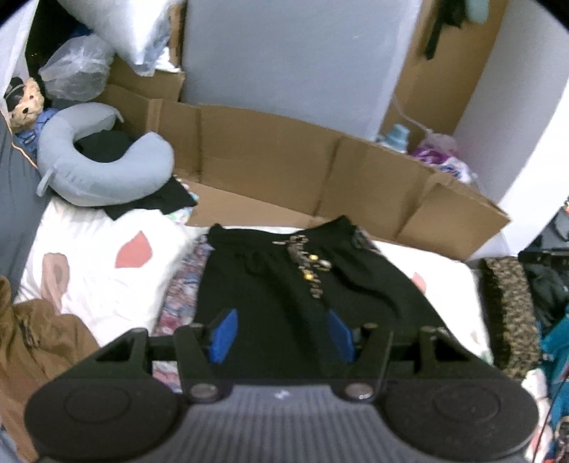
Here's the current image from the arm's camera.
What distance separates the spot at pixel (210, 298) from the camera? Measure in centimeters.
41.0 centimeters
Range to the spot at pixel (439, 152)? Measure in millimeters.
472 millimeters
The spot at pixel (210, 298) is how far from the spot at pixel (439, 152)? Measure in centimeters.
54.4 centimeters
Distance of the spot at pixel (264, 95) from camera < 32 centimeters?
Nope
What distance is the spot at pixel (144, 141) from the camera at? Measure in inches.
17.9 inches
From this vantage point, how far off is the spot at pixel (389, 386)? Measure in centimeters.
5.8 centimeters
